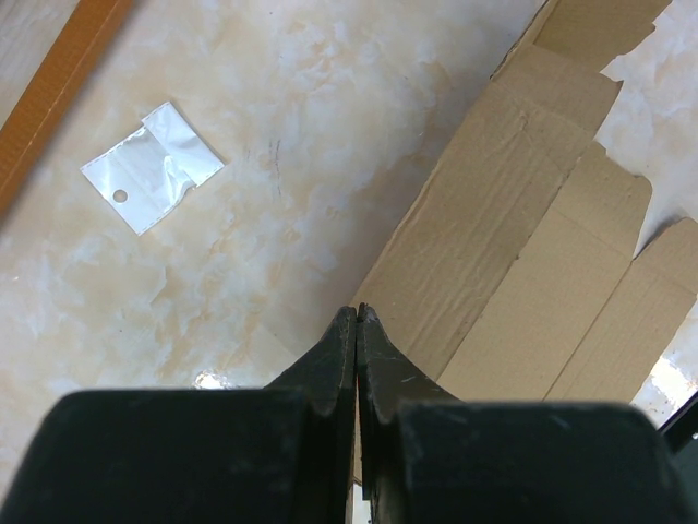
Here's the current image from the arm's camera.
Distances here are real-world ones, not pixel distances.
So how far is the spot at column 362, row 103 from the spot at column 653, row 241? 8.3 in
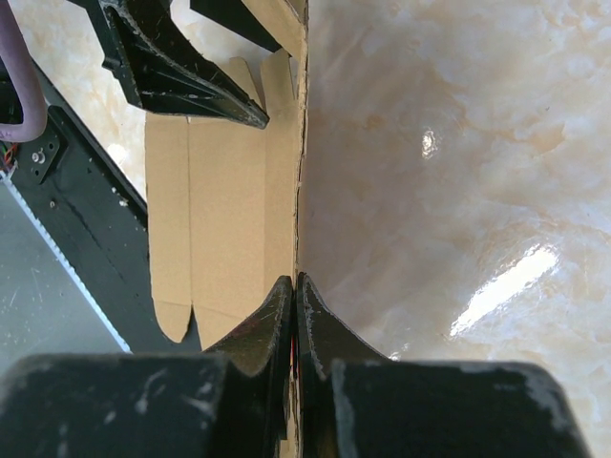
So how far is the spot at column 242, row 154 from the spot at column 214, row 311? 5.9 in
